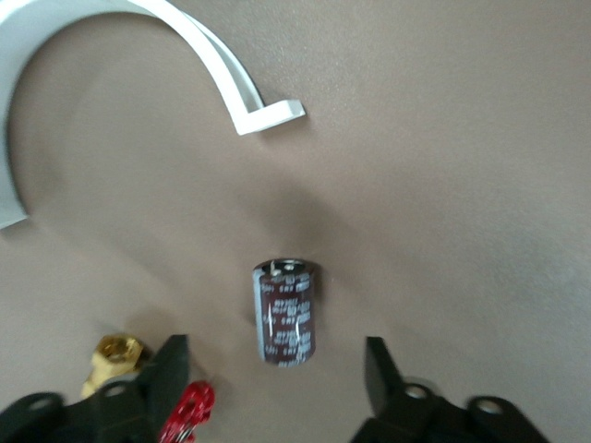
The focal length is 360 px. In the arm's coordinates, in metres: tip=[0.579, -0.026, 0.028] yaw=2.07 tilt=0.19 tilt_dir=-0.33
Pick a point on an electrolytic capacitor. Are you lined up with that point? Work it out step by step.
Electrolytic capacitor: at (286, 311)
Going straight down, the gripper lands at: (279, 350)
Offset right in the picture ≈ 0.004 m
Offset up in the picture ≈ 0.020 m
Picture right, in the arm's axes = (cos(yaw), sin(yaw)) = (cos(2.07), sin(2.07)) = (-0.479, 0.878)
Picture up, in the arm's axes = (-sin(yaw), cos(yaw)) = (-0.878, -0.479)
Move = offset right × picture right + offset up × picture up = 0.004 × (-0.479, 0.878) + 0.020 × (-0.878, -0.479) = (-0.019, -0.006) m
New position = tip + move = (0.579, -0.026) + (-0.019, -0.006) = (0.560, -0.032) m
Distance to move = √((-0.019)² + (-0.006)²) = 0.01992 m
Lined up (within 0.02 m)? 0.01992 < 0.02, so yes
